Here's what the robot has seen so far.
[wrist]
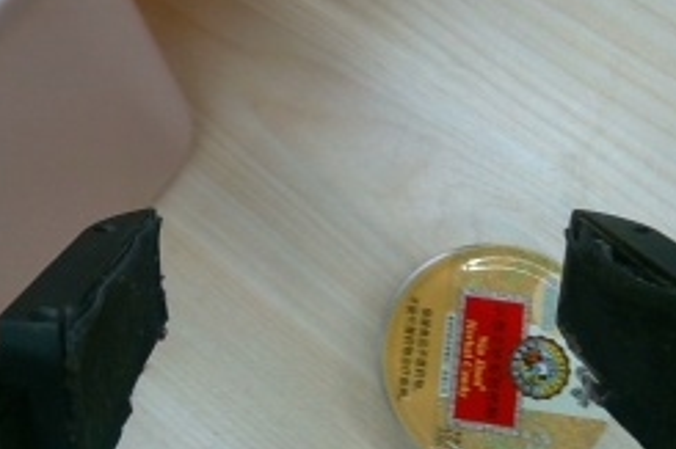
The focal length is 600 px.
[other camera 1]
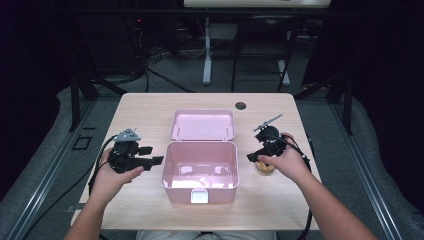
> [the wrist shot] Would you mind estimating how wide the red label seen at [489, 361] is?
The real width of the red label seen at [489, 361] is roughly 0.015 metres.
